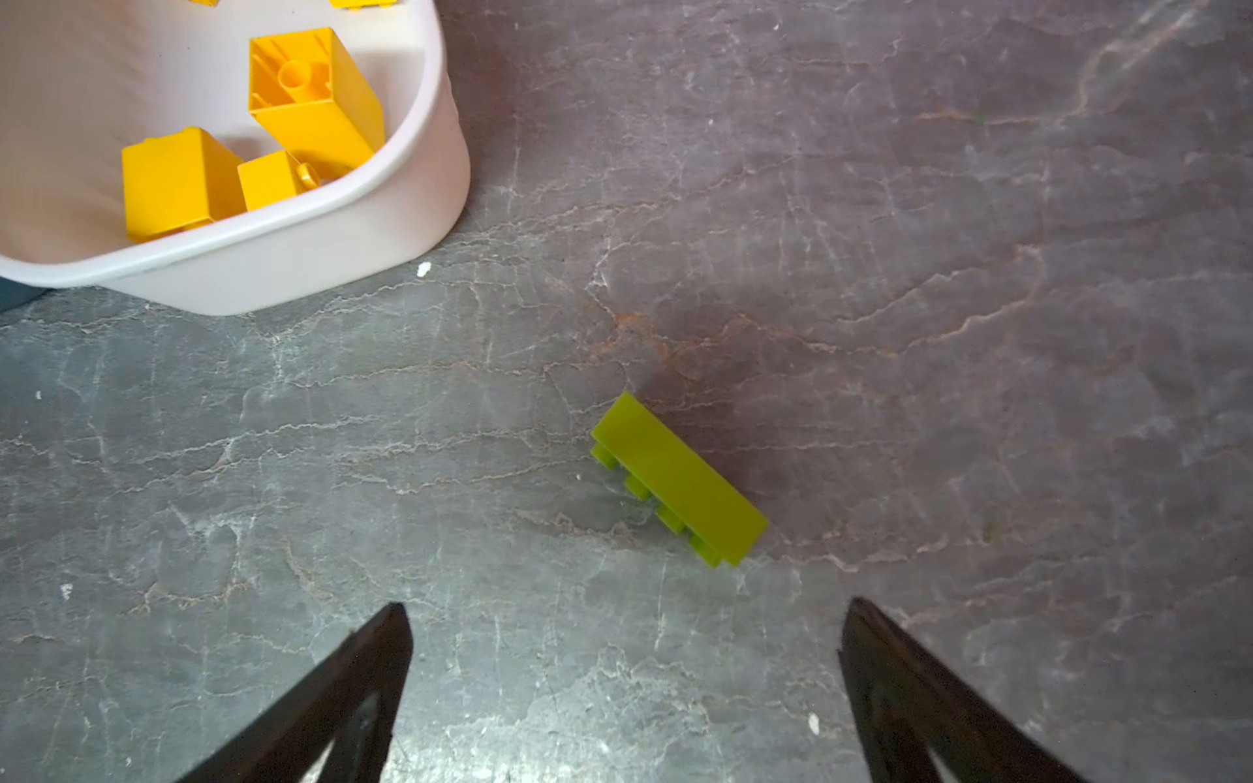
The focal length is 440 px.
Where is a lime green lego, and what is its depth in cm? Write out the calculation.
Location: (702, 507)
Edge pixels: (604, 417), (748, 551)
Span in the image = sqrt((748 - 604)**2 + (551 - 417)**2) = 197 px
Physical span ~ 6.3 cm
Depth = focal length * physical span / span in the image = 440 * 6.3 / 197 = 14.1 cm
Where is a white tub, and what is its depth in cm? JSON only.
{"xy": [115, 72], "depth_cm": 19.9}
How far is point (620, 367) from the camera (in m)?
0.189
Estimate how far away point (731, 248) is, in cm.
19.9
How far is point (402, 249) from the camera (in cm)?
17.9
